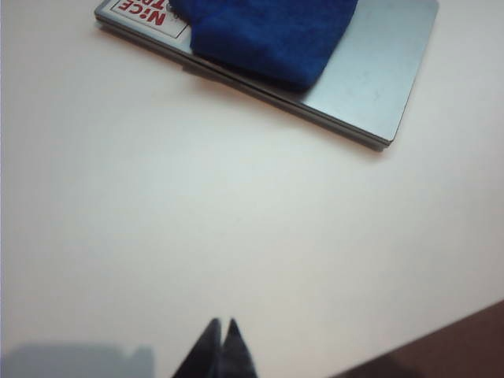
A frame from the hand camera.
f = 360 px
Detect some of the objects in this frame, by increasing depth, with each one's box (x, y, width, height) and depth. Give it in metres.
dark blue cloth: [170, 0, 188, 89]; 0.339 m
silver laptop: [95, 0, 344, 150]; 0.353 m

